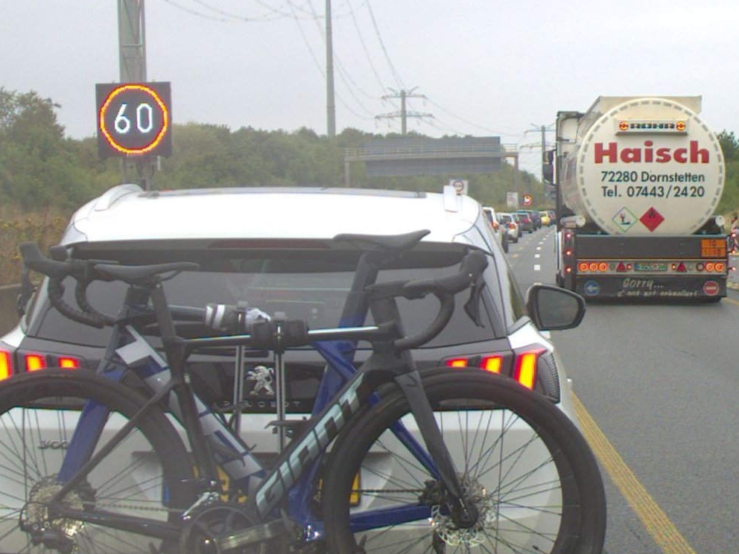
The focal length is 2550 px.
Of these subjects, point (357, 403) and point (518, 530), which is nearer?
point (357, 403)

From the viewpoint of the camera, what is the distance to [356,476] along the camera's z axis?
19.7 feet

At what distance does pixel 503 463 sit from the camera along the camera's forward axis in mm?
6744

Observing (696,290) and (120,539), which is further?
(696,290)

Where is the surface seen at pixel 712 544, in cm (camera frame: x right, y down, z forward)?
(154, 120, 1145)

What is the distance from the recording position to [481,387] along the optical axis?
22.4 ft

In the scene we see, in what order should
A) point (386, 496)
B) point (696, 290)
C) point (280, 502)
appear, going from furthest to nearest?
point (696, 290) → point (386, 496) → point (280, 502)

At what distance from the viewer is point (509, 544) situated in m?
6.18

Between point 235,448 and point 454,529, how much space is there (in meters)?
0.60

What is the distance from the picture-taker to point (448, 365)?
252 inches

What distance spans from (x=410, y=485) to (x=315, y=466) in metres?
0.80

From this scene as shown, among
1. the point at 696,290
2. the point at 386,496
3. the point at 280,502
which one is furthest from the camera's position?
the point at 696,290

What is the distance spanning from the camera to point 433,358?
6101 mm

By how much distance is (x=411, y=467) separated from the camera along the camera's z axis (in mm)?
6657

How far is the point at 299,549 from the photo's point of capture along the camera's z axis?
599 cm

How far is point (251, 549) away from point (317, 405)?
2.26 feet

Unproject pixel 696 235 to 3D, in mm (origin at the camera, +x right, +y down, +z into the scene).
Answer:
(5163, -646, 40202)

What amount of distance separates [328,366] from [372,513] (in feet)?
2.04

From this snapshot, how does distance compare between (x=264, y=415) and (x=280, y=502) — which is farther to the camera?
(x=264, y=415)

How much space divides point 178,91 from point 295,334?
3159 centimetres

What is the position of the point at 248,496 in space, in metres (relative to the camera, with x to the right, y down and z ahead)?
(-0.31, 0.55, 6.51)

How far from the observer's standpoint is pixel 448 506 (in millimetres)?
6639

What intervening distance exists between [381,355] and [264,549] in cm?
53
